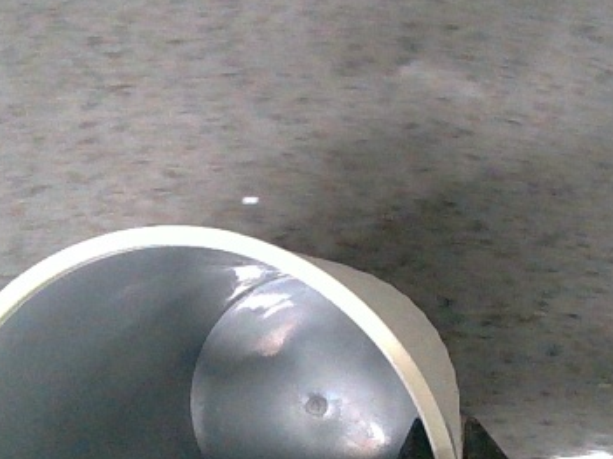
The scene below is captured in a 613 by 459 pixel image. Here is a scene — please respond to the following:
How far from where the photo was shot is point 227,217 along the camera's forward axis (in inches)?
8.44

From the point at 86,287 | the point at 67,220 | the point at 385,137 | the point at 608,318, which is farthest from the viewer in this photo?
the point at 67,220

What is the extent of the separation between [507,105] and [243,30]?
0.273ft

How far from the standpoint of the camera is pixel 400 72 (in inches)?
8.15

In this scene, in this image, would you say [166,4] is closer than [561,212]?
No

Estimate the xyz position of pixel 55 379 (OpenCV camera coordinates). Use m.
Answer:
(-0.042, 0.025, 0.119)

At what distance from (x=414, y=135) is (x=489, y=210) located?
0.031 m

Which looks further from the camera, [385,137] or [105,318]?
[385,137]

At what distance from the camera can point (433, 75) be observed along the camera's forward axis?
8.06 inches

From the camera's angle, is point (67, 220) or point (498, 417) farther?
point (67, 220)

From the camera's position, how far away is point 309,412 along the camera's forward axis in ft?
0.556

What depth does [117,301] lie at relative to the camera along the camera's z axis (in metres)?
0.123

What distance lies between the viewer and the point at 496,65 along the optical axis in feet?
0.659

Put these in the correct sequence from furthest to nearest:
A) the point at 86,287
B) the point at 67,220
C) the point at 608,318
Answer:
the point at 67,220 → the point at 608,318 → the point at 86,287

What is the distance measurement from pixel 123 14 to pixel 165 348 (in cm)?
12.0

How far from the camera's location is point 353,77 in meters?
0.210

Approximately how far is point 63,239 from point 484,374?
13.6 centimetres

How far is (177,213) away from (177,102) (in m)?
0.035

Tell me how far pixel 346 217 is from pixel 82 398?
0.099 meters

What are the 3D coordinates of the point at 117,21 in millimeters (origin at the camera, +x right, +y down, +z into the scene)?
(-59, -65, 230)

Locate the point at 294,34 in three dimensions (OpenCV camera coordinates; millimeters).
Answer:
(-3, -59, 216)

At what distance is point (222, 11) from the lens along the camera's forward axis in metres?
0.222

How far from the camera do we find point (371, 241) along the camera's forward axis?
20.3 centimetres
